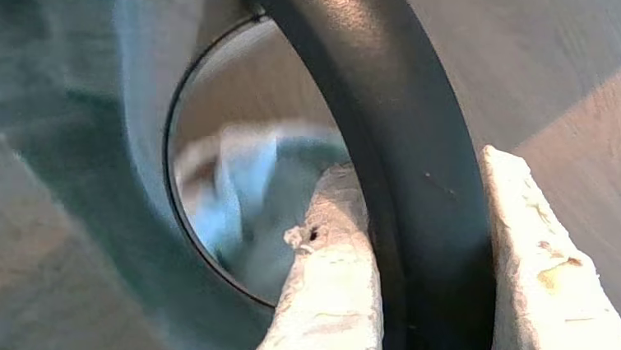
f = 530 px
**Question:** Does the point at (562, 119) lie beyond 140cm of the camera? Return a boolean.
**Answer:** False

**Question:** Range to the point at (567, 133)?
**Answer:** 83.3cm

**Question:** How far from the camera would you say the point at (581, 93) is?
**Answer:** 83.9cm

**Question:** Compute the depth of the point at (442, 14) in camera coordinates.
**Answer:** 82.9cm

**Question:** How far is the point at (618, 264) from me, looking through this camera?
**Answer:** 83.0cm

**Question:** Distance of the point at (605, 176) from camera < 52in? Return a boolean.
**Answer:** True

